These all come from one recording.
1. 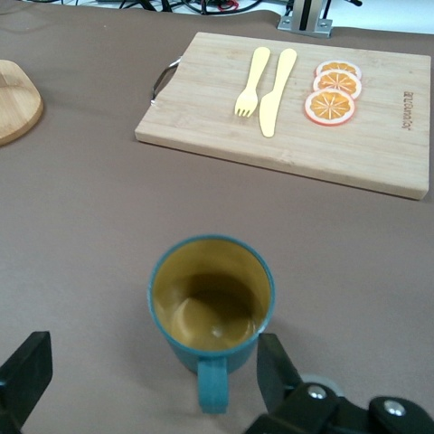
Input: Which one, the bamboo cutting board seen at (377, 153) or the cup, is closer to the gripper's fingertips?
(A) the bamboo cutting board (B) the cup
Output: (B) the cup
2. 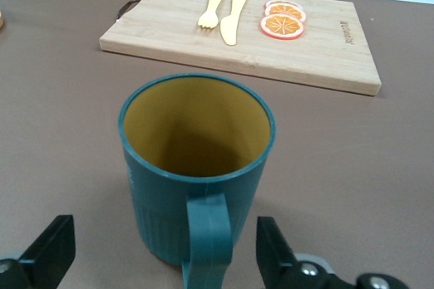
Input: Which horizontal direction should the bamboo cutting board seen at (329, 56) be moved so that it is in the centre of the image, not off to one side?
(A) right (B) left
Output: (B) left
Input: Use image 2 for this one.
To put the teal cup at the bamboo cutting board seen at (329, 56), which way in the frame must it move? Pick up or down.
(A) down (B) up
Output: (B) up
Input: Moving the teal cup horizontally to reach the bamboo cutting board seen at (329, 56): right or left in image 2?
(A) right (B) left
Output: (A) right
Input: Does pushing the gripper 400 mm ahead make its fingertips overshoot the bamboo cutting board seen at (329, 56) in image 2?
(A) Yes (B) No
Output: (A) Yes
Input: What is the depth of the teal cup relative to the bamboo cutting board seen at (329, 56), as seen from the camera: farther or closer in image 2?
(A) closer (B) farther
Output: (A) closer
